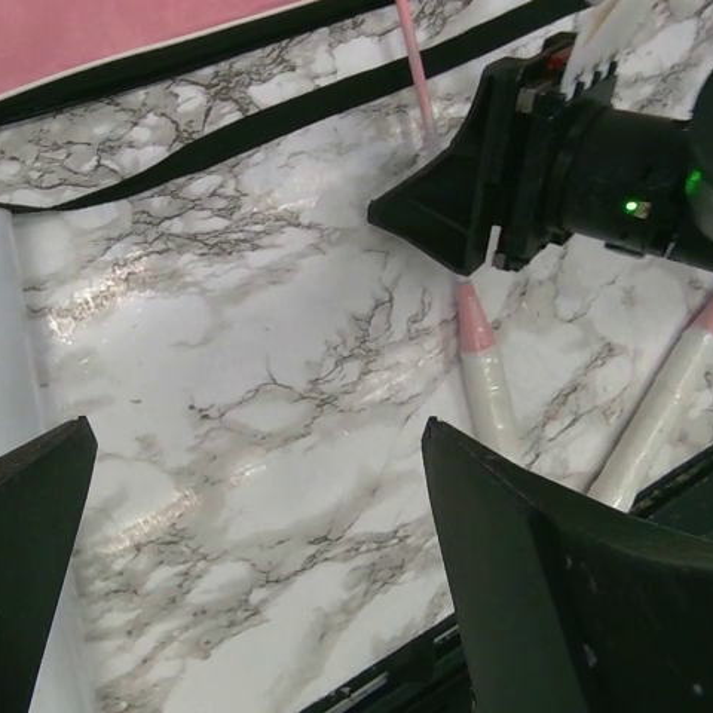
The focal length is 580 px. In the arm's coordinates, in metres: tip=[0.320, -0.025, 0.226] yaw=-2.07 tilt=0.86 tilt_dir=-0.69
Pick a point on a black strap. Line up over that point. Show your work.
Black strap: pixel (372, 85)
Where the gripper would land: (197, 383)
Offset right in the picture: about 0.110 m
Offset up in the picture: about 0.187 m
Picture right, in the arm's axes = (cos(yaw), sin(yaw)) = (cos(-2.07), sin(-2.07)) = (-0.479, -0.878)
Picture up, in the arm's axes = (-sin(yaw), cos(yaw)) = (0.878, -0.479)
Move = offset right * picture right + offset up * picture up = 0.110 * (-0.479, -0.878) + 0.187 * (0.878, -0.479) = (0.111, -0.186) m
Goal = tip + move = (0.320, -0.025) + (0.111, -0.186) = (0.431, -0.211) m
Distance to move = sqrt(0.111^2 + (-0.186)^2) = 0.217 m
Lined up already (within 0.02 m)? 0.217 >= 0.02, so no
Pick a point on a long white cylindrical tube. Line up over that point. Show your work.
Long white cylindrical tube: pixel (658, 416)
Where the gripper would land: (197, 383)
Offset right in the picture: about 0.336 m
Offset up in the picture: about -0.030 m
Picture right, in the arm's axes = (cos(yaw), sin(yaw)) = (cos(-2.07), sin(-2.07)) = (-0.479, -0.878)
Picture up, in the arm's axes = (-sin(yaw), cos(yaw)) = (0.878, -0.479)
Move = offset right * picture right + offset up * picture up = 0.336 * (-0.479, -0.878) + (-0.030) * (0.878, -0.479) = (-0.187, -0.281) m
Goal = tip + move = (0.320, -0.025) + (-0.187, -0.281) = (0.133, -0.306) m
Distance to move = sqrt((-0.187)^2 + (-0.281)^2) = 0.338 m
Lined up already (within 0.02 m)? 0.338 >= 0.02, so no
